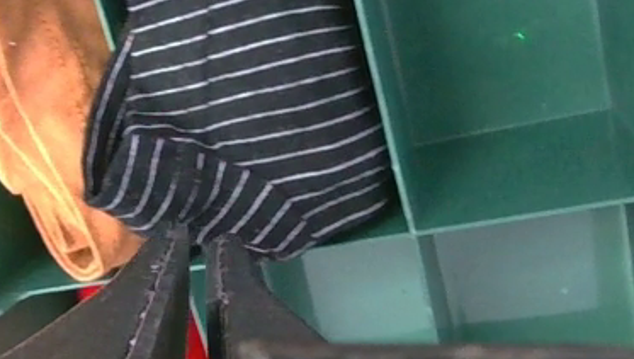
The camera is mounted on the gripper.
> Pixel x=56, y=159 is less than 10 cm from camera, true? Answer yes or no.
no
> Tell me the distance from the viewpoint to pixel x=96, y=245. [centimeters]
18.0
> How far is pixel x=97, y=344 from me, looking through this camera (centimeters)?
8.5
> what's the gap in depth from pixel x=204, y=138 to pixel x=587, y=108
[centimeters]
6.8
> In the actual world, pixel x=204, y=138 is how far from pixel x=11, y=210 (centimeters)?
8.2
